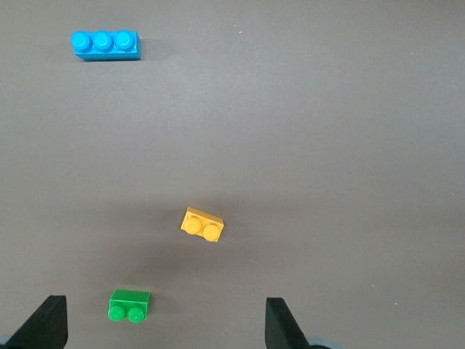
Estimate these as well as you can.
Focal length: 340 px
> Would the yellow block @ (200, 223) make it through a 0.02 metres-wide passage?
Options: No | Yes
No
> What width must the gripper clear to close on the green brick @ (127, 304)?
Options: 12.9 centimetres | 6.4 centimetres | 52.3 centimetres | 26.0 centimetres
6.4 centimetres
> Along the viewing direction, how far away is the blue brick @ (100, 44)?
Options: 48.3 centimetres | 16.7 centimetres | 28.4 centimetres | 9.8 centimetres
48.3 centimetres
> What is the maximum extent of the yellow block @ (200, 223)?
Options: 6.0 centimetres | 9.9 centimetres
6.0 centimetres
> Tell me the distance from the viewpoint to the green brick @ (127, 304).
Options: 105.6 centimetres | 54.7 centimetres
54.7 centimetres
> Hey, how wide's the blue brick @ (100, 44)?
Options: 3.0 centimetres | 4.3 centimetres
4.3 centimetres
